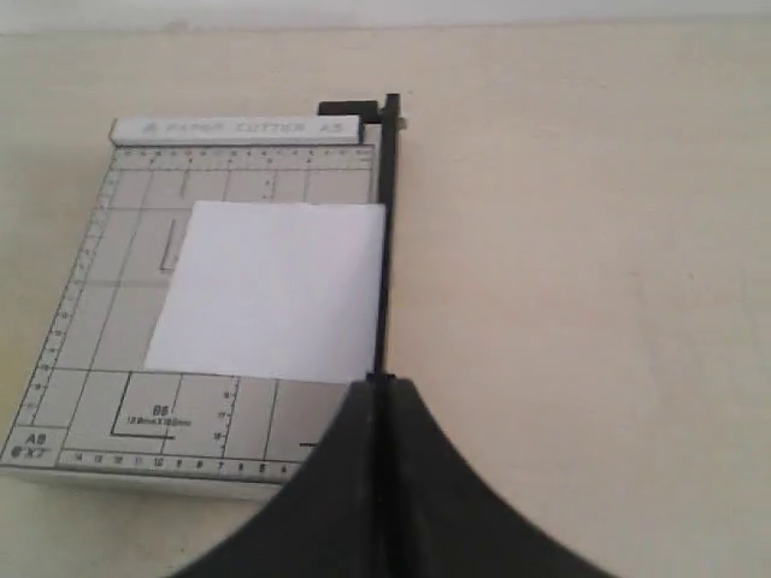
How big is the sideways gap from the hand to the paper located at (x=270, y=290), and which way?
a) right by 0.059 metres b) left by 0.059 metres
b)
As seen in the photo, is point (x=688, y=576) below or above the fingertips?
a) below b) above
a)
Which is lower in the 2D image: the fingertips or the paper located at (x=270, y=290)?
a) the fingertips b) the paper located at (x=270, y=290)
a)
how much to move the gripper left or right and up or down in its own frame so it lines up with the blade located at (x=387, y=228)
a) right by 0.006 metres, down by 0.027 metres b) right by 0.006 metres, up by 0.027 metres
a)
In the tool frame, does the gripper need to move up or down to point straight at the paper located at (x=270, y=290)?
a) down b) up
a)
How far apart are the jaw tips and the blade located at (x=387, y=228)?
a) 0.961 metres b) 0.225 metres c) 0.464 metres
b)
